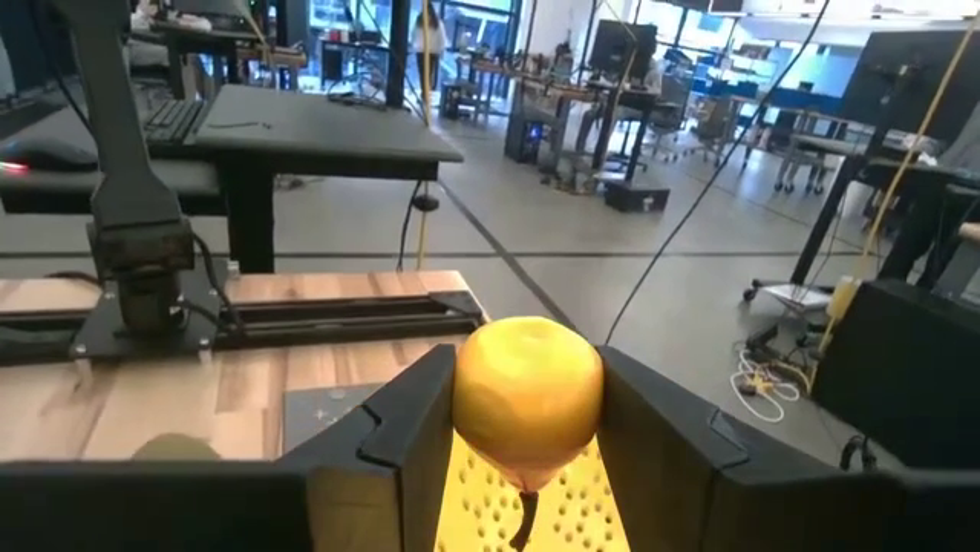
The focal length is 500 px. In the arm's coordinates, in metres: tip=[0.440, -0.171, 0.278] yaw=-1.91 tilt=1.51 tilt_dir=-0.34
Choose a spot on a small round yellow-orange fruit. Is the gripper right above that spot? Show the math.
Small round yellow-orange fruit: pixel (527, 382)
Spot straight below the gripper: (536, 365)
Error right in the image ≈ -0.004 m
Error up in the image ≈ -0.014 m
Image right, in the arm's axes = (cos(yaw), sin(yaw)) = (cos(-1.91), sin(-1.91)) = (-0.333, -0.943)
Image up, in the arm's axes = (-sin(yaw), cos(yaw)) = (0.943, -0.333)
Move = error right · image right + error up · image up = -0.004 · (-0.333, -0.943) + (-0.014) · (0.943, -0.333) = (-0.012, 0.008) m
Target = tip + move = (0.440, -0.171) + (-0.012, 0.008) = (0.428, -0.163) m
Distance to move = √((-0.012)² + 0.008²) = 0.014 m
Lined up (within 0.02 m)? 0.014 < 0.02, so yes
